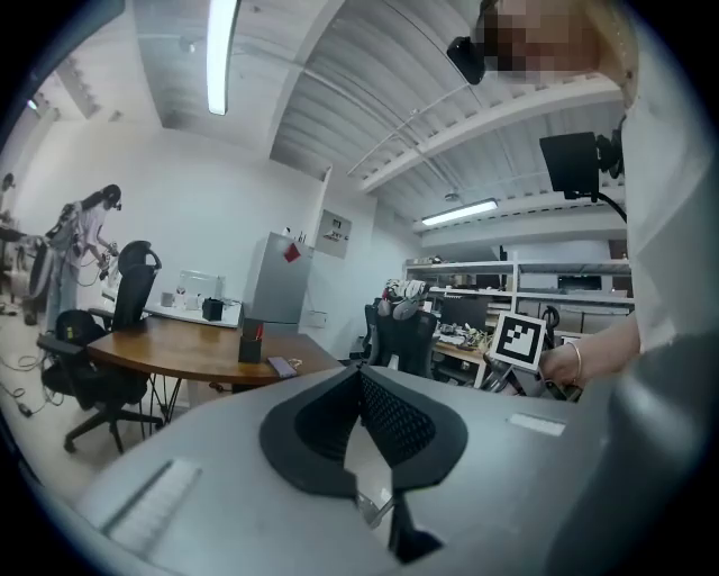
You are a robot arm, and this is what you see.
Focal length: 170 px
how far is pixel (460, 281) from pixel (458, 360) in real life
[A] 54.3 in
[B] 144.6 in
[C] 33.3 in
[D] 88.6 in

A

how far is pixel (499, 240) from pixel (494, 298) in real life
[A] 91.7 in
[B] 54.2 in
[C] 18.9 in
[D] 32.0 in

B

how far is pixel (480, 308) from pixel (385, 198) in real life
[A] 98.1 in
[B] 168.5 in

A

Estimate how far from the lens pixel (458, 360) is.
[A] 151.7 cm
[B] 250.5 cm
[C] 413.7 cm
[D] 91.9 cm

B

